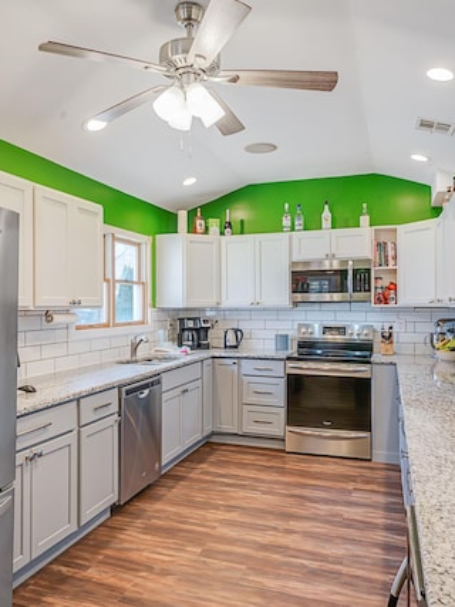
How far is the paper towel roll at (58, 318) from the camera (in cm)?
328.7
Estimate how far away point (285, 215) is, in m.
5.082
